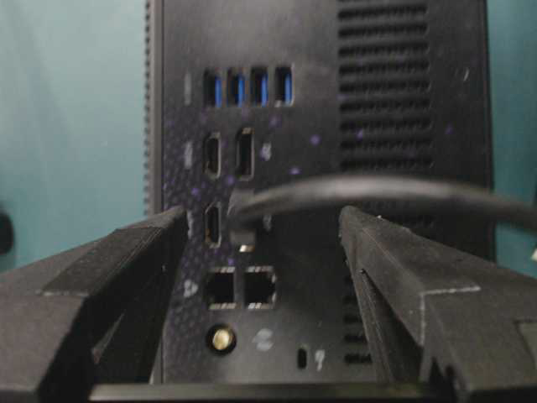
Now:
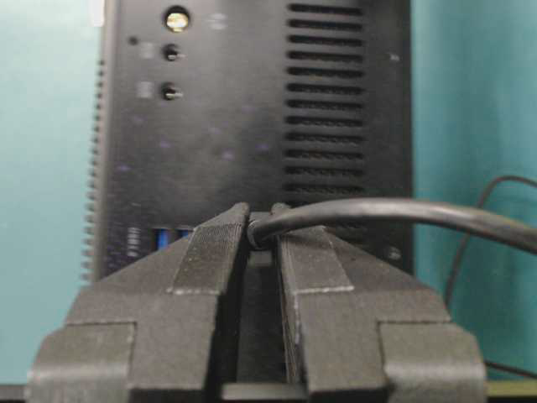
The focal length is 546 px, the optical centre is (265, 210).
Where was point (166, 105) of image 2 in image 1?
out of view
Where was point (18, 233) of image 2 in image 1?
[117, 152]
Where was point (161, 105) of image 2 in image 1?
out of view
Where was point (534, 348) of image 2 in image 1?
out of view
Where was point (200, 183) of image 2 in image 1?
[250, 24]
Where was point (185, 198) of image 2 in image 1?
[236, 41]
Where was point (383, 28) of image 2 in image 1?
out of view
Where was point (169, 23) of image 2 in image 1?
out of view
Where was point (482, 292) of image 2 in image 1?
out of view
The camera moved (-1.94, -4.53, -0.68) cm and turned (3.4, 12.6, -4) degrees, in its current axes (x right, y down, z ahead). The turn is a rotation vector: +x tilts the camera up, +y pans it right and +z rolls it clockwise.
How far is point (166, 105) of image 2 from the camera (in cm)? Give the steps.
Same point in image 1: out of view, so can't triangulate
Depth by eye ≈ 19.7 cm
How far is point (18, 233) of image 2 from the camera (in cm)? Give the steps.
Same point in image 1: (117, 152)
Lens distortion: small
Corrected for the turn = (117, 152) rotated by (-3.4, -12.6, 4) degrees = (-17, 166)
Shift in y = 166 - 233 = -67 px
Pixels from centre = 166 - 210 = -44 px
Depth = (focal length * move down - pixels from centre * move ahead) / shift = (546 * (-4.53) - (-44) * (-0.68)) / (-67) = (-2473.38 - 29.92) / (-67) = -2503.3 / (-67) = 37.4 cm
